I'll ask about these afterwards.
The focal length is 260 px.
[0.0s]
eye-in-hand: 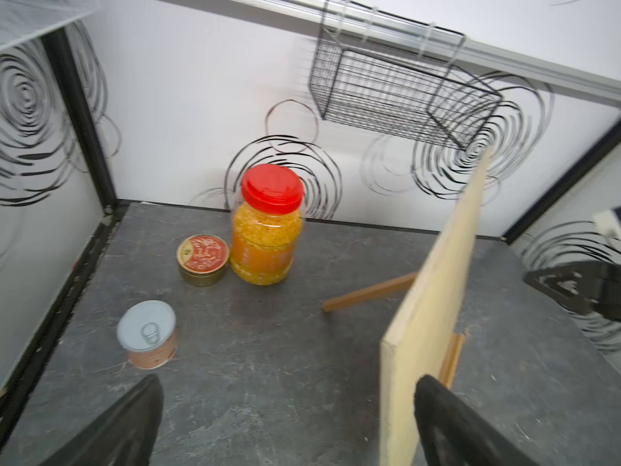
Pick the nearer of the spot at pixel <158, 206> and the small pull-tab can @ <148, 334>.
small pull-tab can @ <148, 334>

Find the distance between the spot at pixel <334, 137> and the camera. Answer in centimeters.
62.6

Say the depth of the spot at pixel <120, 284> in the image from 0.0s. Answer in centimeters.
44.9

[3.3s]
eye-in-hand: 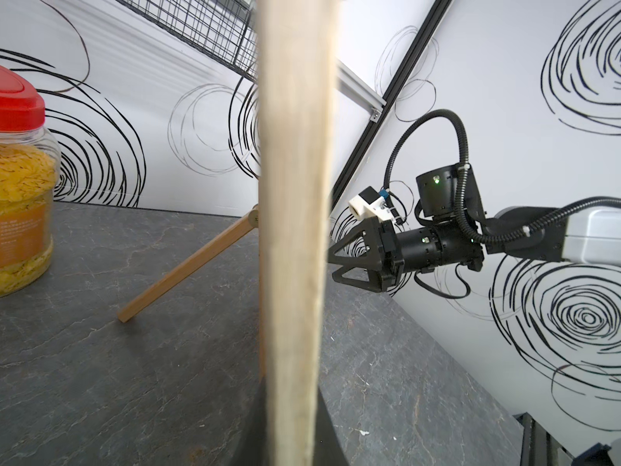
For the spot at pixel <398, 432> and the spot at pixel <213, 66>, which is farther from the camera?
spot at pixel <213, 66>

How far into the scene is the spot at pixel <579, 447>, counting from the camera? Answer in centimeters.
58.0

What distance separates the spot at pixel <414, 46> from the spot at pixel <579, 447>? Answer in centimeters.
98.7

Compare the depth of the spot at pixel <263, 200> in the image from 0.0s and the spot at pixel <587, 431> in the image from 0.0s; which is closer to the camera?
spot at pixel <263, 200> in the image from 0.0s

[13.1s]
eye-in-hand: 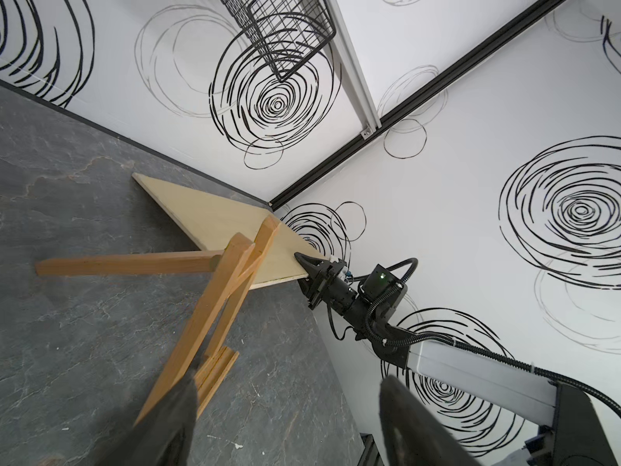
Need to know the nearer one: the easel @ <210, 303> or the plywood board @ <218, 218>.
easel

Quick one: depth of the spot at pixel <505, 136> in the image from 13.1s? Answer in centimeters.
71.2

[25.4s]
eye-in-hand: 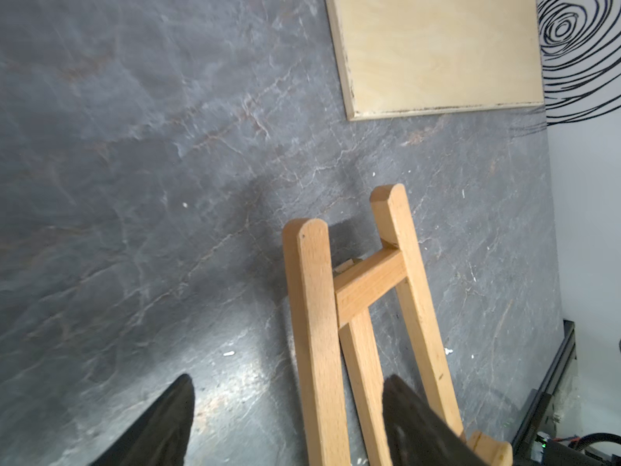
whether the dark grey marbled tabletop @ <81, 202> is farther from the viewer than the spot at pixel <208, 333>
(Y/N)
N

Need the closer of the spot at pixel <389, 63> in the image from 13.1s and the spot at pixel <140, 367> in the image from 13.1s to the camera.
spot at pixel <140, 367> in the image from 13.1s

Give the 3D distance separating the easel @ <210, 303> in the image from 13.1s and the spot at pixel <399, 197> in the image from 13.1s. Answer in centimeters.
71.1

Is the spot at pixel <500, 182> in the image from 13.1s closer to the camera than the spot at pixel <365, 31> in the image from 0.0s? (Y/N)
N

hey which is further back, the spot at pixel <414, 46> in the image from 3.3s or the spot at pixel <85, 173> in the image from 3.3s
spot at pixel <414, 46> in the image from 3.3s

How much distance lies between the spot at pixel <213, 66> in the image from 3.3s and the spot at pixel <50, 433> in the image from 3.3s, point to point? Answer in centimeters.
55.6

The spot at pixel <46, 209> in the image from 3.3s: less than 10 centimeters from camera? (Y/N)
N

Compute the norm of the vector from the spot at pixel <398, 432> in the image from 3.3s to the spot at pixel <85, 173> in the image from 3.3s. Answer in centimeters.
67.7

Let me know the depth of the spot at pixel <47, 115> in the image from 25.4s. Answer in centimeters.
8.7

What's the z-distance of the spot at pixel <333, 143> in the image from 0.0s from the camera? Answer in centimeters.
63.6

